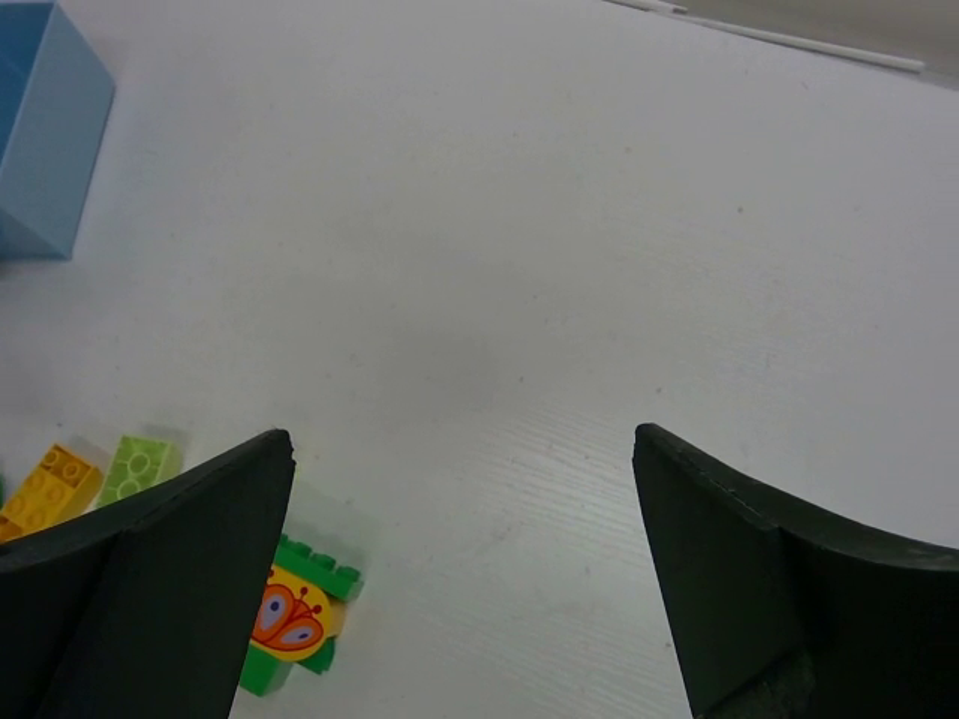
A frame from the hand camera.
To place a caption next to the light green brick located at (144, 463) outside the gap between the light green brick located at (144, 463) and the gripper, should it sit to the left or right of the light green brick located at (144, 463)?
left

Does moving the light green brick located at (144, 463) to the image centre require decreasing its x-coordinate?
no

